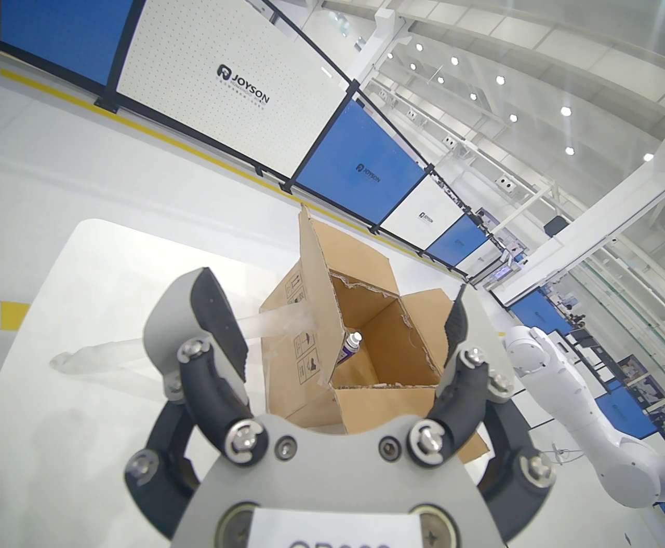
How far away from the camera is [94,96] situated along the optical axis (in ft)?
5.282

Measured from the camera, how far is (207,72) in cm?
171.3

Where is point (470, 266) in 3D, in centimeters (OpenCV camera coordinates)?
(268.6, -14.5, 496.2)

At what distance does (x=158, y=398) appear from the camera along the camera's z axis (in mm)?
314

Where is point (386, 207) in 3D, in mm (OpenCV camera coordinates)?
(638, -875, 3236)

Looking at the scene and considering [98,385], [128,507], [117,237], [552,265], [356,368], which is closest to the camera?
[128,507]

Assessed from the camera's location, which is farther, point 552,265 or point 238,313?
point 552,265

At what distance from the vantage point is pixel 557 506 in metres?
1.773

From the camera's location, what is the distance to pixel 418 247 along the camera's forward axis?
4.059 m

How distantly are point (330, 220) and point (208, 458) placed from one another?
258.8 cm

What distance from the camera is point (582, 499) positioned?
2066 mm

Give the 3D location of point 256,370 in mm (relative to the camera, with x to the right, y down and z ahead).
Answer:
(-142, 169, 429)

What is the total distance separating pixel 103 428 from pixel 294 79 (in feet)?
7.865

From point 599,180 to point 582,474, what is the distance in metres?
5.336

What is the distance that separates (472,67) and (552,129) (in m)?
2.235

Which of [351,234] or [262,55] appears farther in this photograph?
[351,234]

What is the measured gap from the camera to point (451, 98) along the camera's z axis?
6221 millimetres

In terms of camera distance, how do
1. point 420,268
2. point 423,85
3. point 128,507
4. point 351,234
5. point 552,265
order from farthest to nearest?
point 423,85 > point 552,265 > point 420,268 > point 351,234 > point 128,507

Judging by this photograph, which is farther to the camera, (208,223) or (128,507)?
(208,223)

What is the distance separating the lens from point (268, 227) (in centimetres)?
193.2

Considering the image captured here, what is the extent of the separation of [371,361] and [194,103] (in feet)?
7.481

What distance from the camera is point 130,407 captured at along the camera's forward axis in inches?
11.40

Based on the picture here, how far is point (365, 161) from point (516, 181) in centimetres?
503.8
